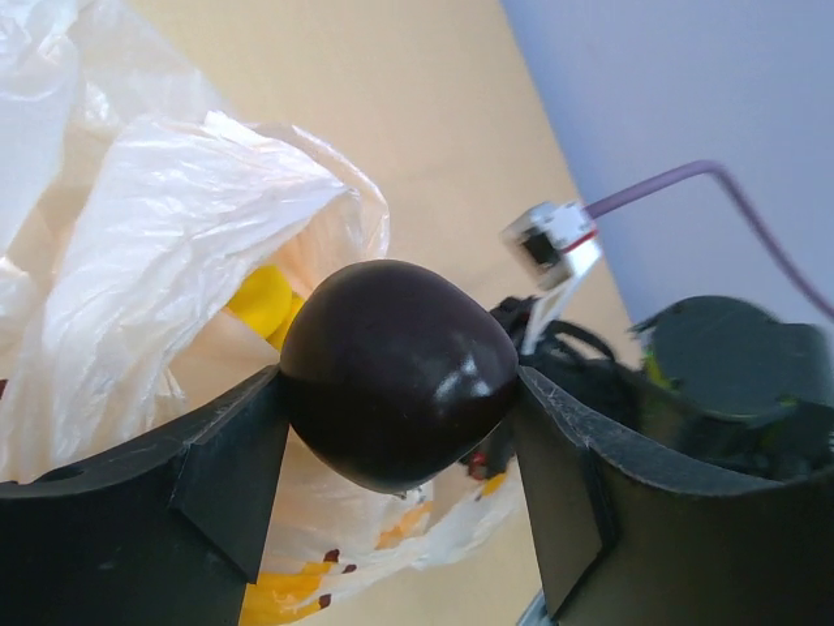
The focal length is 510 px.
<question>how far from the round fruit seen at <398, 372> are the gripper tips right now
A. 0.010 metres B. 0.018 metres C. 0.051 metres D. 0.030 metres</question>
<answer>D</answer>
